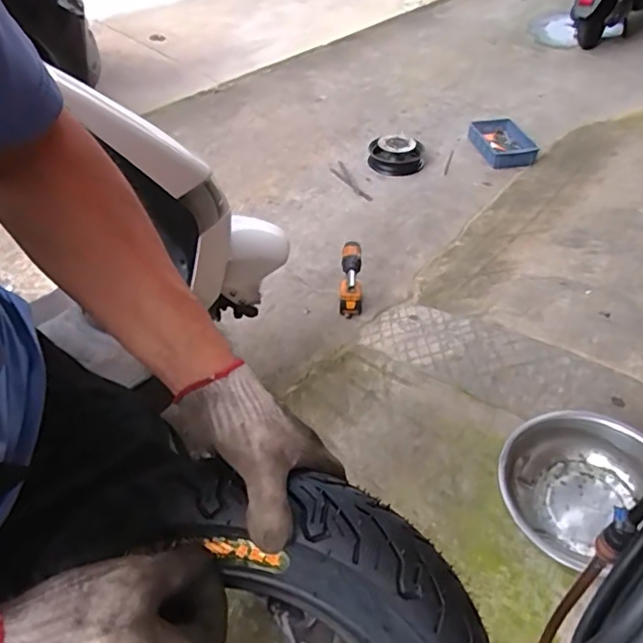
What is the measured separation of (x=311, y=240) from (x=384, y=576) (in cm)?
198.7

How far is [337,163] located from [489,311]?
4.565 ft

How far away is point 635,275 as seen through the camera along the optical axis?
178.8 centimetres

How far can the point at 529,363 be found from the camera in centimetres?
155.8

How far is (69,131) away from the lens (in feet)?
1.282

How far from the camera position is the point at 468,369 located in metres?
1.590

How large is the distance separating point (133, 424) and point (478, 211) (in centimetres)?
214.1

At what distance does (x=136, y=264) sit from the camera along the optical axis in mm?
406

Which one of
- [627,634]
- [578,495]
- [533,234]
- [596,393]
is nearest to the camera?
[627,634]

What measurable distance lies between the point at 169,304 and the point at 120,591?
0.605 ft

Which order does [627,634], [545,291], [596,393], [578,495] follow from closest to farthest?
[627,634] → [578,495] → [596,393] → [545,291]

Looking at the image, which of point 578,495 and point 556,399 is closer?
point 578,495

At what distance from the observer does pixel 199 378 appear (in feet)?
1.341

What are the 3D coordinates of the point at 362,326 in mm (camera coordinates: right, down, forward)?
(147, 14, 1913)

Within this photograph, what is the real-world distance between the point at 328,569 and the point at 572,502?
101.6 centimetres

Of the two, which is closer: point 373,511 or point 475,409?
point 373,511

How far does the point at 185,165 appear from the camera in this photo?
1.077 meters

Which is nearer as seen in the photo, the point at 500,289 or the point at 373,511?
the point at 373,511

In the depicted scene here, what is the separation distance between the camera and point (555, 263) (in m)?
1.966

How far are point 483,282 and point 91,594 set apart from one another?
6.106 feet

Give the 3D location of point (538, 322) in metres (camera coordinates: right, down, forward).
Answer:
(0.704, 0.002, 1.735)

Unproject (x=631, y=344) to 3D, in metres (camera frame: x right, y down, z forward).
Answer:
(0.937, 0.069, 1.605)

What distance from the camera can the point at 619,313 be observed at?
1706mm
